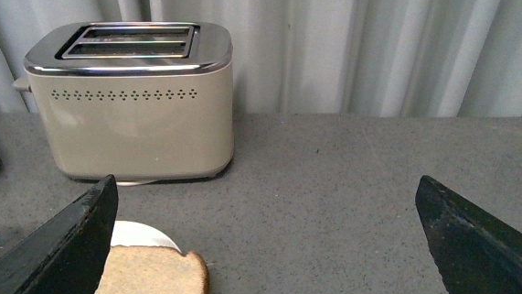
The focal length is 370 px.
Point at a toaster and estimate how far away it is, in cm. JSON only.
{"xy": [133, 96], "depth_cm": 41.8}
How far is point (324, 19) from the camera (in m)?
0.586
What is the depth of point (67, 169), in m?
0.484
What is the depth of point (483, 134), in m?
0.605
